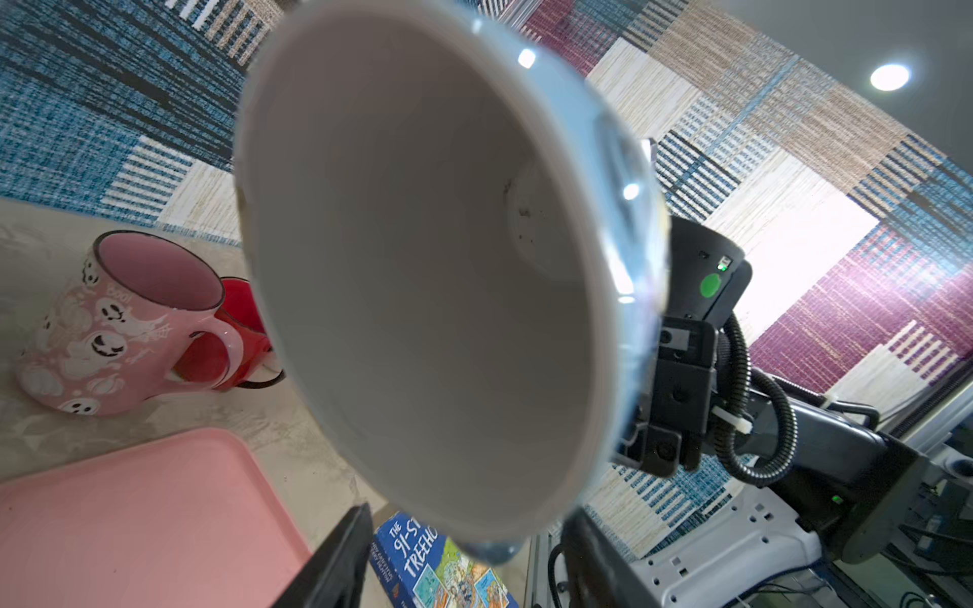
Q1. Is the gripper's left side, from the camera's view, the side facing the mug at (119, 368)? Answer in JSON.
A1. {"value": "yes"}

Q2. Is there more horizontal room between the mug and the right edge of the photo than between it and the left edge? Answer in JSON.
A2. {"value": "yes"}

